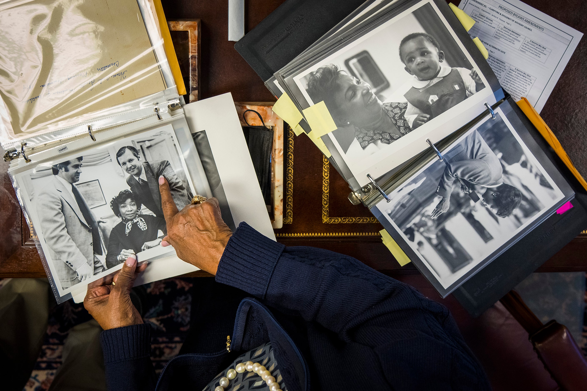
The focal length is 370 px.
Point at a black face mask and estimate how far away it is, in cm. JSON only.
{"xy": [261, 155], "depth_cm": 60.7}
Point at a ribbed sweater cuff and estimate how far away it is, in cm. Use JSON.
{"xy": [249, 261], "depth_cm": 50.9}
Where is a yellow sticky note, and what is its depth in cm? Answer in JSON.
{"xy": [319, 119], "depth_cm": 55.3}
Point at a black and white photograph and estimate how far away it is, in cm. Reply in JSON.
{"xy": [471, 200], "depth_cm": 56.0}
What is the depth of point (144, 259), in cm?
58.4
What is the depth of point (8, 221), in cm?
60.0
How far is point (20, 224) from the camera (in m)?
0.60
